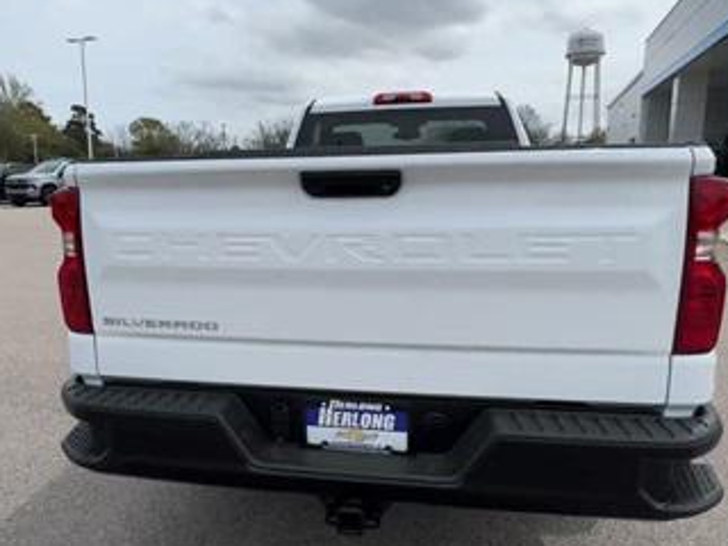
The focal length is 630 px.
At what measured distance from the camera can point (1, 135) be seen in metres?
63.3

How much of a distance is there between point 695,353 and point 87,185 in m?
2.07

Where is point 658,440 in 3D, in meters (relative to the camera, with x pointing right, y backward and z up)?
(0.84, -1.87, -0.48)

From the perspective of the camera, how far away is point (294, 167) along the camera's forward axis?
2.04m

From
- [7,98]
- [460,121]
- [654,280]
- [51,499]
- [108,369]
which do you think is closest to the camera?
[654,280]

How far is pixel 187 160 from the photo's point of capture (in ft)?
6.95

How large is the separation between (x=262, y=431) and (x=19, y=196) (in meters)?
26.3

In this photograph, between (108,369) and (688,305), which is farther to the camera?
(108,369)

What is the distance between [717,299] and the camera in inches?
76.0

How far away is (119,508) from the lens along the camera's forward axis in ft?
9.80

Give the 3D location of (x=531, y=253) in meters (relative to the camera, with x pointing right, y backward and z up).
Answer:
(0.50, -1.94, 0.06)

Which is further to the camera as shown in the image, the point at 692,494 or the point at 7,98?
the point at 7,98

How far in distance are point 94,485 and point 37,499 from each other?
27 centimetres

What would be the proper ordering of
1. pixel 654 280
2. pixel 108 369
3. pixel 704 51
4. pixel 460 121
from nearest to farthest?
pixel 654 280 < pixel 108 369 < pixel 460 121 < pixel 704 51

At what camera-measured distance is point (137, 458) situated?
7.22 feet

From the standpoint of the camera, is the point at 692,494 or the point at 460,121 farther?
the point at 460,121

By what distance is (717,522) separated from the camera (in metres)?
2.97

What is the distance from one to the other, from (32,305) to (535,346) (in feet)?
22.7

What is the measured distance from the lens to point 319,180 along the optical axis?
204 centimetres

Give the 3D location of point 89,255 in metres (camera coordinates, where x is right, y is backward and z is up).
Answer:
(-1.00, -2.22, 0.06)

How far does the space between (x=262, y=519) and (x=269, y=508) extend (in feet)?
0.29

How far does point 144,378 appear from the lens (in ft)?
7.46

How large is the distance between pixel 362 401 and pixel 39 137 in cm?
7849
